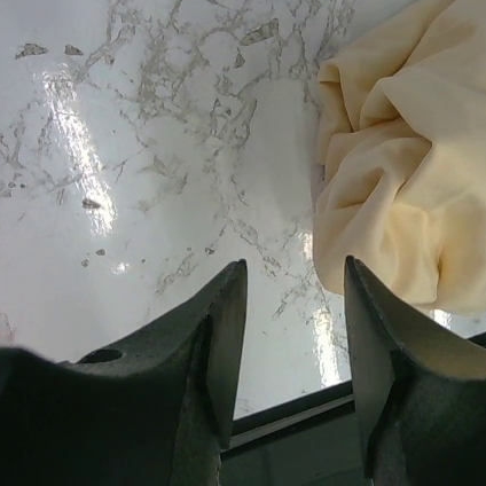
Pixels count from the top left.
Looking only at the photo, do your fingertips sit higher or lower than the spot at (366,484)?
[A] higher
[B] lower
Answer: [A] higher
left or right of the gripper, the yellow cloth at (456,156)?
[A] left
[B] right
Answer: [B] right
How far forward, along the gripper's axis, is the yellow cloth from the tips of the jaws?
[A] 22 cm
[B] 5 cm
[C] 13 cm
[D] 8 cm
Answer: [B] 5 cm
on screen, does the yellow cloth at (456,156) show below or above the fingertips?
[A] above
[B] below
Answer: [A] above
